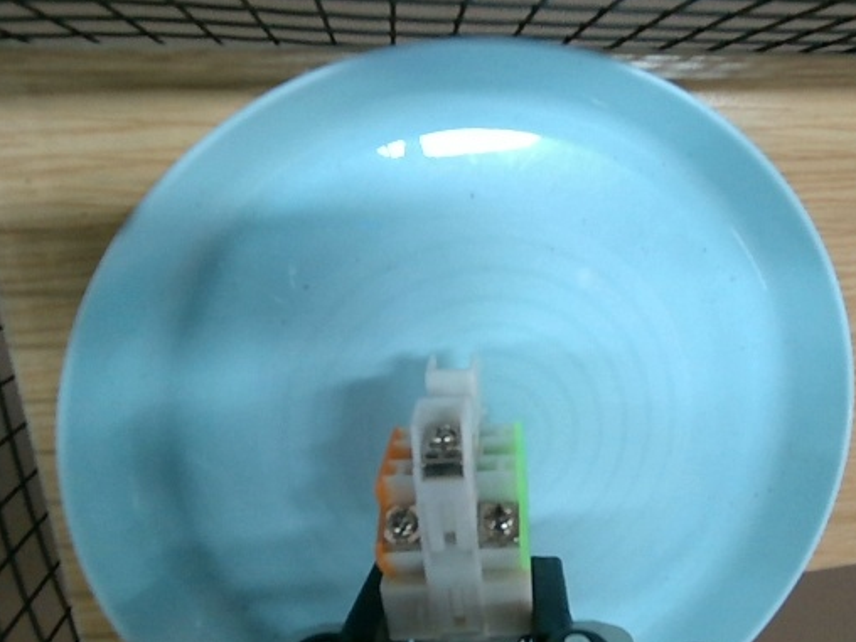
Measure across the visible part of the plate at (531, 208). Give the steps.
True size ≈ 17.8 cm
Opposite edges: (68, 360), (849, 344)
Size in pixels = √((849 - 68)² + (360 - 344)²) = 781 px
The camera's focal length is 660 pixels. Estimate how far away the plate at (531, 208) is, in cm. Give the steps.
Distance from the camera = focal length · true size / size in pixels = 660 · 17.8 / 781 = 15.0 cm
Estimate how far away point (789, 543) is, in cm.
17.8
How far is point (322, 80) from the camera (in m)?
0.122
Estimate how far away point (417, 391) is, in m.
0.161
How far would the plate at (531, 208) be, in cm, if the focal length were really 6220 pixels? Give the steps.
Distance from the camera = focal length · true size / size in pixels = 6220 · 17.8 / 781 = 141.8 cm
